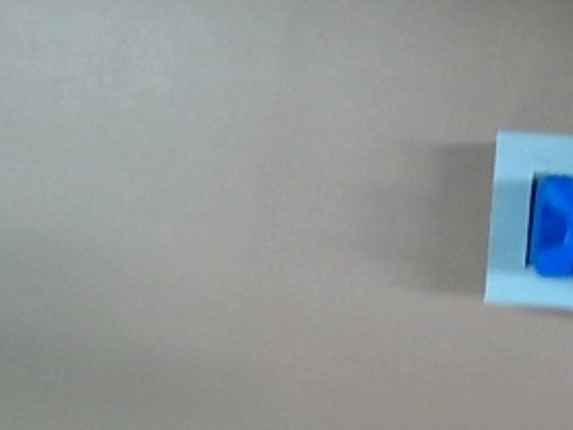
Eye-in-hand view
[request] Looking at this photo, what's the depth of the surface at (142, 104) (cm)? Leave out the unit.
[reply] 54.7
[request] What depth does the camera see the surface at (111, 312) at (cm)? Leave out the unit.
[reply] 54.9
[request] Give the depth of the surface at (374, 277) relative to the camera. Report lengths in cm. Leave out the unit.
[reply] 51.2
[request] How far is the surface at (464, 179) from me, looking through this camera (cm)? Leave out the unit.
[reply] 49.9
